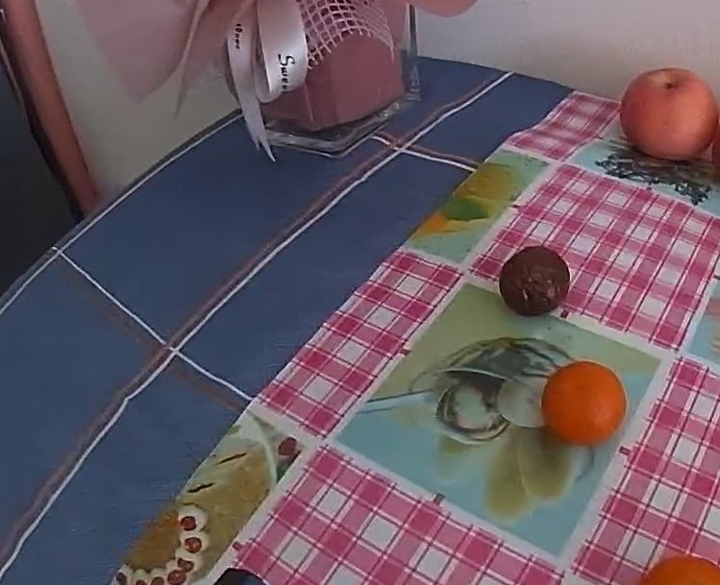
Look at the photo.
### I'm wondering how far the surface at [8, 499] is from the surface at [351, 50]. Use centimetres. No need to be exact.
About 36 centimetres.

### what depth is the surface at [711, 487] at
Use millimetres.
The surface at [711, 487] sits about 203 millimetres away.

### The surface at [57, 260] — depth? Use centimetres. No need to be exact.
Somewhere near 44 centimetres.

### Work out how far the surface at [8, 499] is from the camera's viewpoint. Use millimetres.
282 millimetres or so.

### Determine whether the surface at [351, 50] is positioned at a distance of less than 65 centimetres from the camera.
Yes.

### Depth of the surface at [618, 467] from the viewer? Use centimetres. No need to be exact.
About 22 centimetres.

